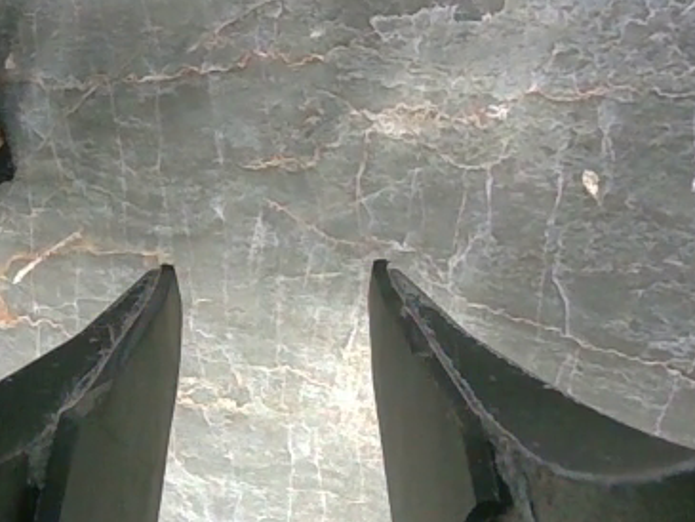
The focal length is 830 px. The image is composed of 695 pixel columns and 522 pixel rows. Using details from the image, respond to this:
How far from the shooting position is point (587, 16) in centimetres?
16.8

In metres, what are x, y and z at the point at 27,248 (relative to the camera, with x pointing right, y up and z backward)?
(-0.098, 0.004, -0.244)

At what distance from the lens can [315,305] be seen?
20.5 centimetres

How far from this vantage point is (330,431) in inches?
8.24

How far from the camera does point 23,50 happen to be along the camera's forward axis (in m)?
0.232

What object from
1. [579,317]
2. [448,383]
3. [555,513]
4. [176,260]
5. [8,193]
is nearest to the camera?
[555,513]

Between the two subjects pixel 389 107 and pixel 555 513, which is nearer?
pixel 555 513

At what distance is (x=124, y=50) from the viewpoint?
0.217 meters

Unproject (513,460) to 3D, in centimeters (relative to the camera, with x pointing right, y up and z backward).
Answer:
(1.3, -1.6, -7.0)

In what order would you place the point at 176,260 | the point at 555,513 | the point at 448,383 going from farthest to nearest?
the point at 176,260 → the point at 448,383 → the point at 555,513

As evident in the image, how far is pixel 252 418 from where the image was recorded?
21.8 cm

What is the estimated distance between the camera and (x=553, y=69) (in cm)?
17.3

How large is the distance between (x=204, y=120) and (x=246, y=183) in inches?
0.80

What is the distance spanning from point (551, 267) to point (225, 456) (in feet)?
0.334

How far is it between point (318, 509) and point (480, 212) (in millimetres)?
88

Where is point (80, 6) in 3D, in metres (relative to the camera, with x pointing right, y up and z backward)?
(-0.075, 0.071, -0.221)

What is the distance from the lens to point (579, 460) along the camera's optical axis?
7.1 centimetres

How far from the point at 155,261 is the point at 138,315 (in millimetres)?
110

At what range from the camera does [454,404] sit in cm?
8.8

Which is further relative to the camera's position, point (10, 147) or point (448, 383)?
point (10, 147)

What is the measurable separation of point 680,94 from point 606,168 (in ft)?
0.066

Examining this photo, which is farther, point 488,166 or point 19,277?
point 19,277

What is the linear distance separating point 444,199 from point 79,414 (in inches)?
4.68
